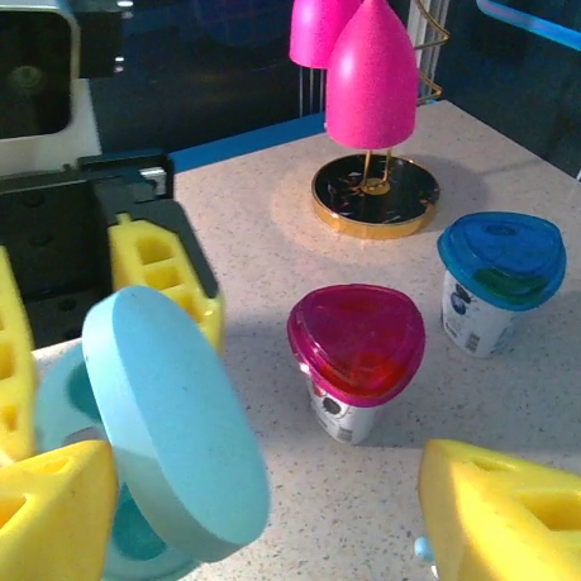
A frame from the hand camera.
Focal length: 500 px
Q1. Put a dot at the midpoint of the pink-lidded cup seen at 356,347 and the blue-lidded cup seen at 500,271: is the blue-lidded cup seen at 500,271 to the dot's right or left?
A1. right

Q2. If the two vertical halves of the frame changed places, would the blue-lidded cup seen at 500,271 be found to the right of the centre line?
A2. no

